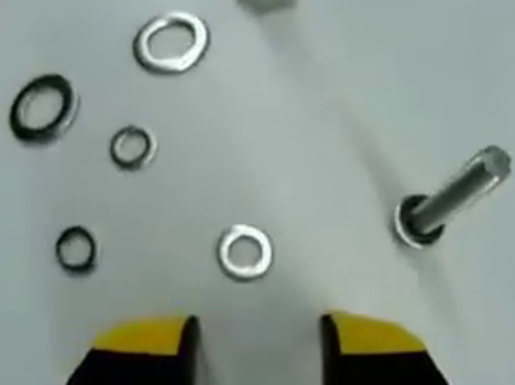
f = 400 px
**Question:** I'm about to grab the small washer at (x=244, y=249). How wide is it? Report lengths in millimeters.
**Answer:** 19

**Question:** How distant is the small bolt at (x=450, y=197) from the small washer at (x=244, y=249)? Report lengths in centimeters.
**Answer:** 7.1

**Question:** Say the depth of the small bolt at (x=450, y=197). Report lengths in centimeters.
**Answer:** 10.3

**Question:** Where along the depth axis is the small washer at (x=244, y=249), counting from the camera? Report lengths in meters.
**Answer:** 0.135

